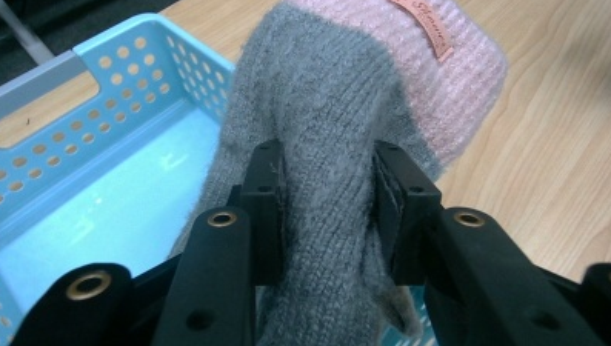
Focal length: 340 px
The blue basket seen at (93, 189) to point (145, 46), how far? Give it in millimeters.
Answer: ~123 mm
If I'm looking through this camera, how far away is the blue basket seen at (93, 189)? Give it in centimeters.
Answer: ~27.1 cm
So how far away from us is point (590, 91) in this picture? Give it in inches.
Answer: ~12.6 in
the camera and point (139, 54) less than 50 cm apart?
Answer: Yes
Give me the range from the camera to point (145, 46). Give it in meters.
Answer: ~0.258 m
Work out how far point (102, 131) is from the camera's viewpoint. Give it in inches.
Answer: ~10.7 in
